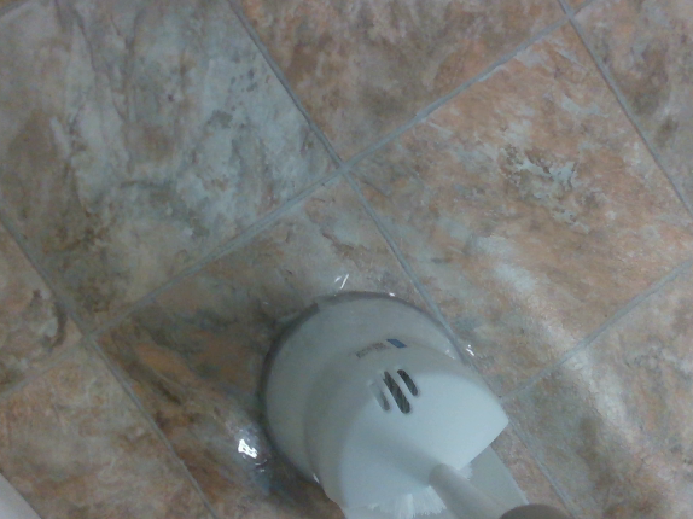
Question: Give me the depth of the surface at 594,419. [cm] Round it.
Answer: 42

Question: the surface at 298,244 further than 60 cm from cam
Yes or no?
Answer: No

Question: Give me the range from the camera to the surface at 151,349. [cm] Round it.
Answer: 37

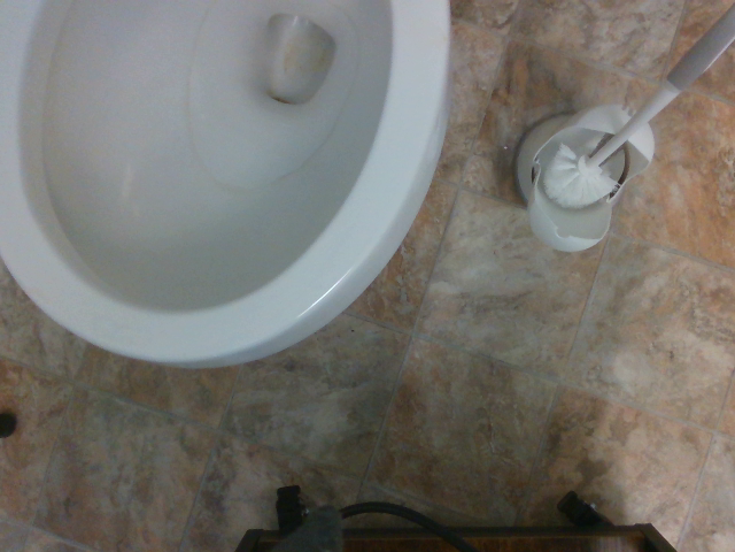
Question: Give me the depth of the floor at 482,403. [cm] Round it.
Answer: 80

Question: the toilet brush at 580,171 further than 40 cm from cam
Yes or no?
Answer: Yes

Question: Give me the range from the camera to the surface at 325,81. [cm] Round it.
Answer: 77

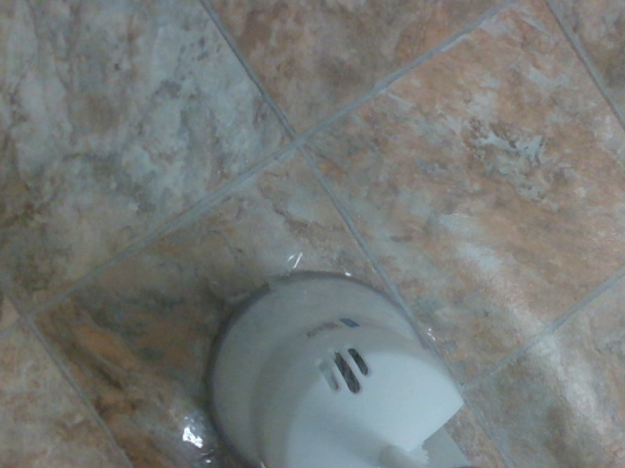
Question: Give me the depth of the tiled floor at 498,170. [cm] Round it.
Answer: 42

Question: the surface at 263,283 further than 60 cm from cam
Yes or no?
Answer: No

Question: Give me the range from the camera to the surface at 577,162. [cm] Round it.
Answer: 43

